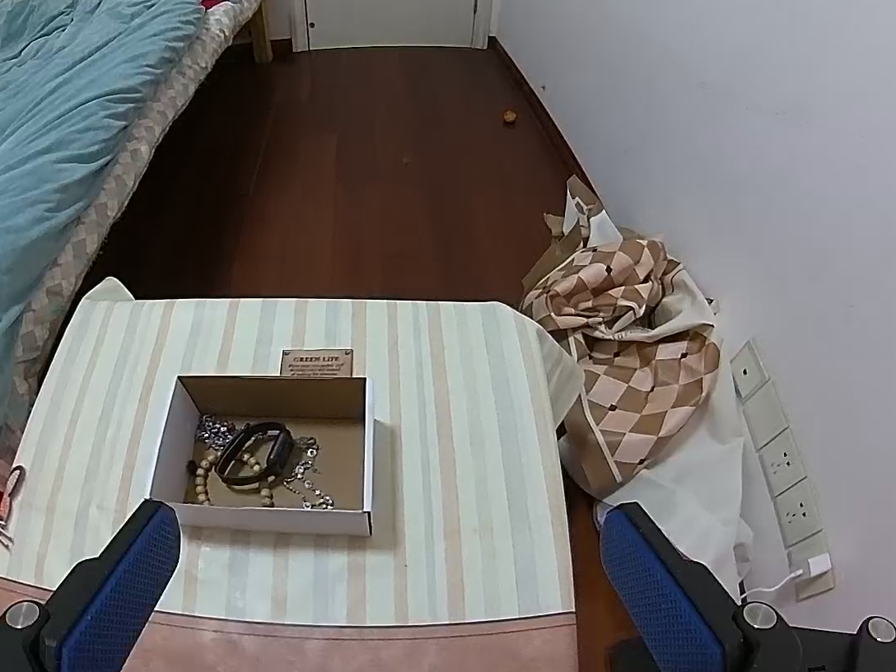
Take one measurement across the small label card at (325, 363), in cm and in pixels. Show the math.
Physical size: about 7.4 cm
Endpoints: (282, 363), (352, 363)
Size in pixels = 352 - 282 = 70 px
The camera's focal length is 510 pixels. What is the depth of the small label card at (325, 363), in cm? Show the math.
Distance from the camera = focal length * physical size / size in pixels = 510 * 7.4 / 70 = 53.9 cm
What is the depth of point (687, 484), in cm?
70.7
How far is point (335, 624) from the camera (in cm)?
37.4
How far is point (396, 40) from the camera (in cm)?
209.7
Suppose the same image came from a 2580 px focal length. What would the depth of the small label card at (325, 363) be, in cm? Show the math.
Distance from the camera = focal length * physical size / size in pixels = 2580 * 7.4 / 70 = 272.7 cm
